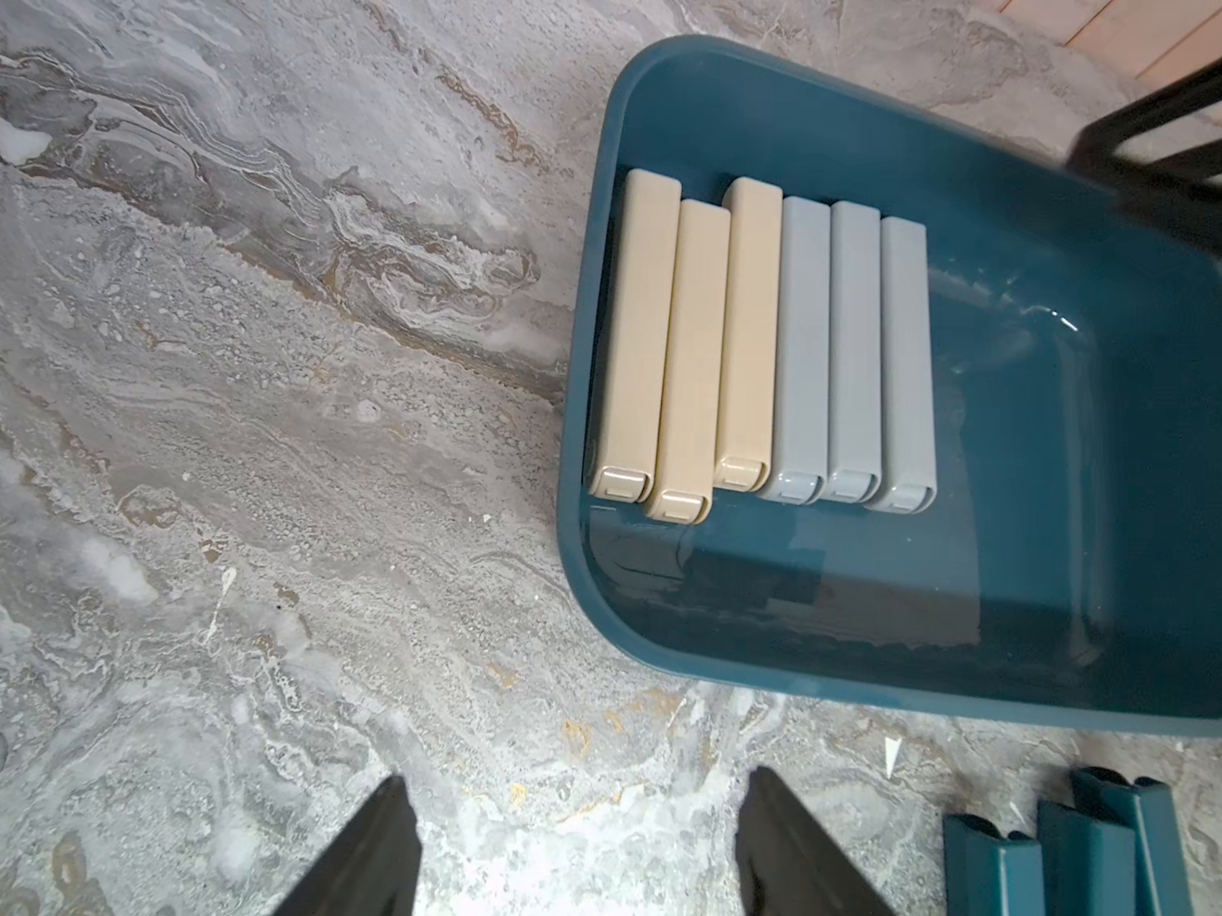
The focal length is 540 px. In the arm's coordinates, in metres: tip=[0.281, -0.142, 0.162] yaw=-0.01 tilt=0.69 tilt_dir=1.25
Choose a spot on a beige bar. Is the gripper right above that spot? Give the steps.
Beige bar: at (648, 221)
Going straight down, the gripper lands at: (501, 671)
Offset right in the picture ≈ 0.059 m
Offset up in the picture ≈ 0.188 m
Picture right, in the arm's axes = (cos(yaw), sin(yaw)) = (cos(-0.01), sin(-0.01)) = (1.000, -0.010)
Picture up, in the arm's axes = (-sin(yaw), cos(yaw)) = (0.010, 1.000)
Move = offset right * picture right + offset up * picture up = 0.059 * (1.000, -0.010) + 0.188 * (0.010, 1.000) = (0.061, 0.187) m
Goal = tip + move = (0.281, -0.142) + (0.061, 0.187) = (0.342, 0.045) m
Distance to move = sqrt(0.061^2 + 0.187^2) = 0.197 m
Lined up (within 0.02 m)? 0.197 >= 0.02, so no
